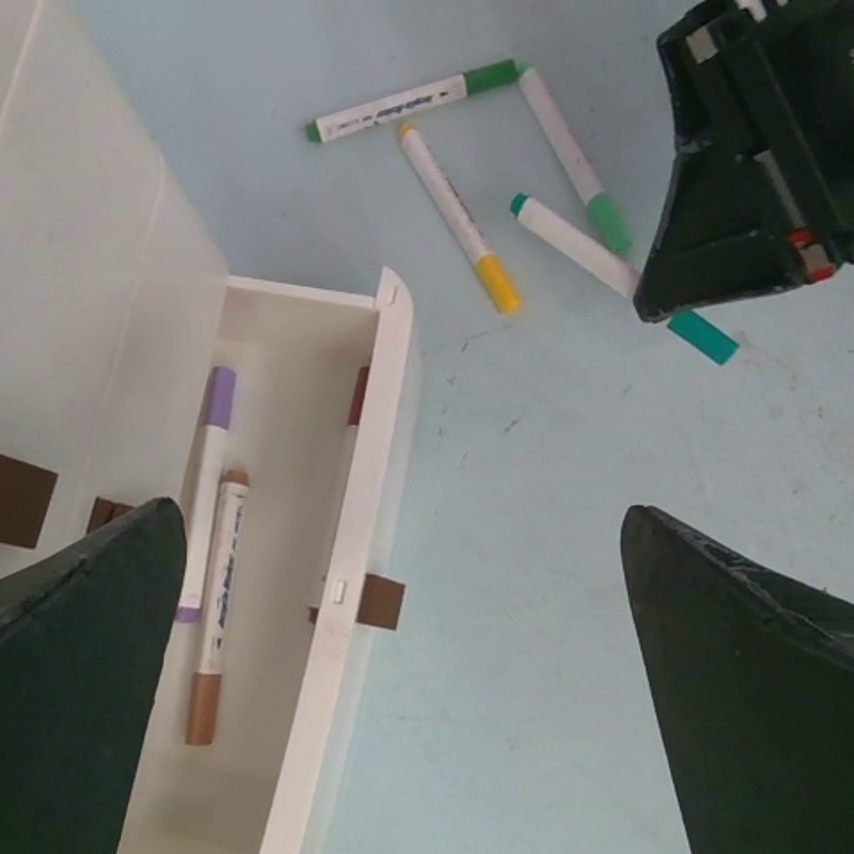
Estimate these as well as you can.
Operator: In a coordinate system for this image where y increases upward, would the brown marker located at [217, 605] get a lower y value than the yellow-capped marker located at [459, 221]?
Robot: Yes.
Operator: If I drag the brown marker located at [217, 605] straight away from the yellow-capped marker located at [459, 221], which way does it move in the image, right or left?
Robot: Left.
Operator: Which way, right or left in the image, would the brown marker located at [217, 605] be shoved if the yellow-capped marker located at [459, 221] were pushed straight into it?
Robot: Left.
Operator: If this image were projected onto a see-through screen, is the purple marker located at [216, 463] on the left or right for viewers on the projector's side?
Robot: Left.
